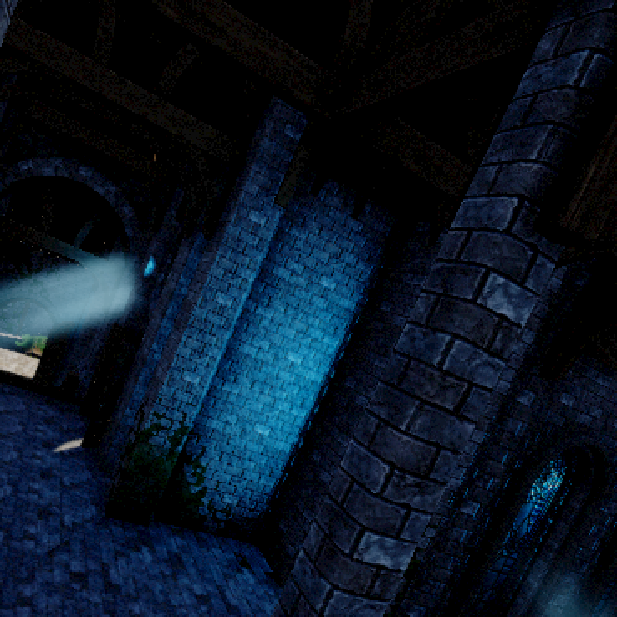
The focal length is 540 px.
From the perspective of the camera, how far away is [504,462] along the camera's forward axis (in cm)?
875

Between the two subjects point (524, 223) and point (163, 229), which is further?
point (163, 229)

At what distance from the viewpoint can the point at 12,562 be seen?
6.48 meters

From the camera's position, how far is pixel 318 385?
419 inches

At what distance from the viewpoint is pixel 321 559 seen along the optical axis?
3.21 metres

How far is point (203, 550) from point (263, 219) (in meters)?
6.10

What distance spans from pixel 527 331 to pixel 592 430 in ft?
9.89

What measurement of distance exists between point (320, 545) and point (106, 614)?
4860 mm

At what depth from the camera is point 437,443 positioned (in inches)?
125

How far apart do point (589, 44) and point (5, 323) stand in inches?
1900

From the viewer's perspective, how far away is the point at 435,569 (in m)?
8.54

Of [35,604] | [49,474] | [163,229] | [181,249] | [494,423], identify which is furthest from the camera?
[163,229]

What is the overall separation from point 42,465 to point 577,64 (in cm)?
1020

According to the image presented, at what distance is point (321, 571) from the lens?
3162 millimetres

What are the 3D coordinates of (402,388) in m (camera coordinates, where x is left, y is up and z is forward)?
(-0.54, -0.50, 3.25)

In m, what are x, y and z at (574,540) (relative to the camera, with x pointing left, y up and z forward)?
(-4.58, -4.12, 9.59)

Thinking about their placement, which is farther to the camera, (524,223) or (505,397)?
(505,397)

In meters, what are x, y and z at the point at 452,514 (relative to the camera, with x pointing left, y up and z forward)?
(-2.26, -3.33, 8.58)

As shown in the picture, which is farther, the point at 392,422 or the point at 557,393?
the point at 557,393

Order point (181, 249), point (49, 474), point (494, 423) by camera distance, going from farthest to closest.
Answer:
point (181, 249), point (49, 474), point (494, 423)

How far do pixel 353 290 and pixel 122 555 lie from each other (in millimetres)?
6366

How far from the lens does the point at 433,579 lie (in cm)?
856

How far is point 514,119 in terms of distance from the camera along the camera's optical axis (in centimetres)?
345
